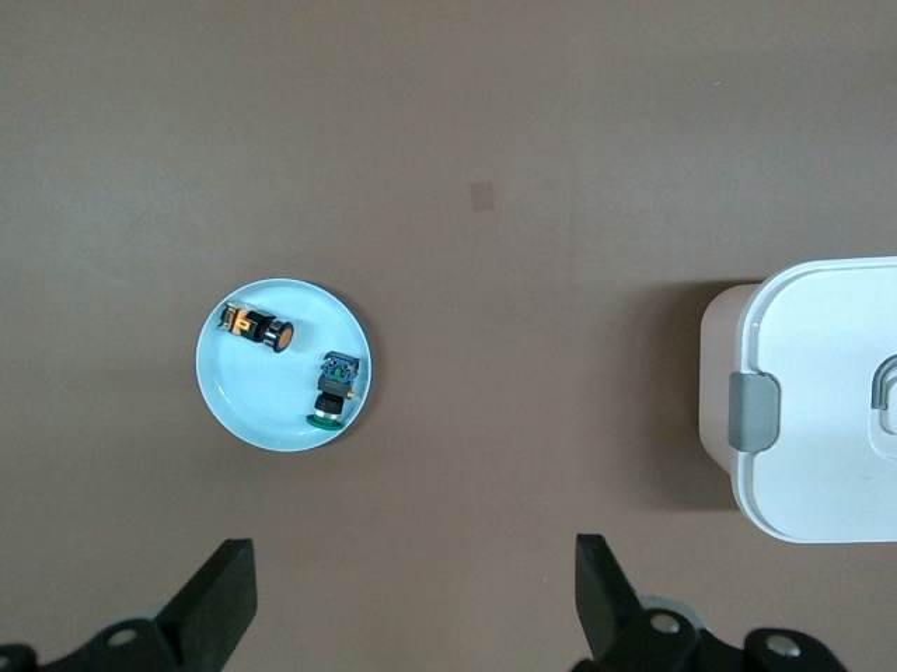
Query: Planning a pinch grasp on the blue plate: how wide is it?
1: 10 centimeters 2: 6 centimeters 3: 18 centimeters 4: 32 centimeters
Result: 3
